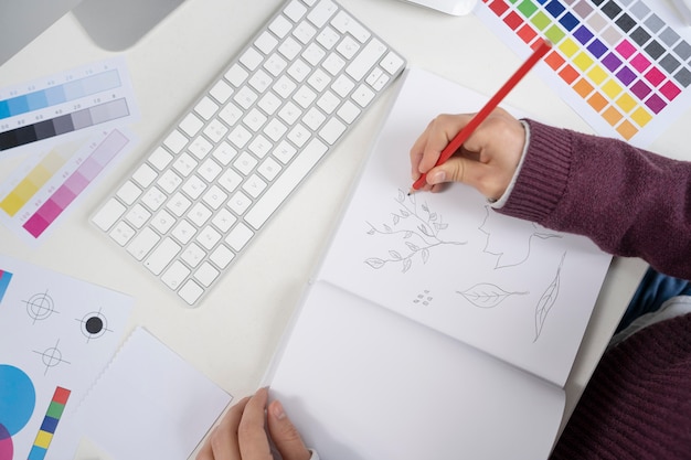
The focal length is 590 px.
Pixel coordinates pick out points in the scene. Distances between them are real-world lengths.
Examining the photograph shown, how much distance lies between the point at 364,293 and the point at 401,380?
0.09 metres

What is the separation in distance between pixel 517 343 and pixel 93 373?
432 millimetres

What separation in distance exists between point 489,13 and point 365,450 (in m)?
0.47

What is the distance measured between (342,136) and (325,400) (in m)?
0.27

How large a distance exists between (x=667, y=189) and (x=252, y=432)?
1.52ft

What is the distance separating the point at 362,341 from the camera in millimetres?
574

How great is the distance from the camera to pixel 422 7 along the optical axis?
63cm

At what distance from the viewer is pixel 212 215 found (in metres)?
0.60

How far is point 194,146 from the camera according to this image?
1.99 ft

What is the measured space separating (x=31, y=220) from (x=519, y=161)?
0.50 m

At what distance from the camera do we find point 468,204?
60cm

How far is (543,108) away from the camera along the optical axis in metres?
0.63

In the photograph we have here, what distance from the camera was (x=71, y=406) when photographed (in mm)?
610

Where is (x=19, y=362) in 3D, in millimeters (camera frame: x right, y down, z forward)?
(-338, 137, 614)

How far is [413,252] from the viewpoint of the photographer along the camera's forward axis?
1.93 feet

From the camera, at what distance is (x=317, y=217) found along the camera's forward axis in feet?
2.03

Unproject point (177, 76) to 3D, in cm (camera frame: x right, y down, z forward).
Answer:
(-18, -16, 63)

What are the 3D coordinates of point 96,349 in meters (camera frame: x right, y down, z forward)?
(-0.26, 0.12, 0.61)
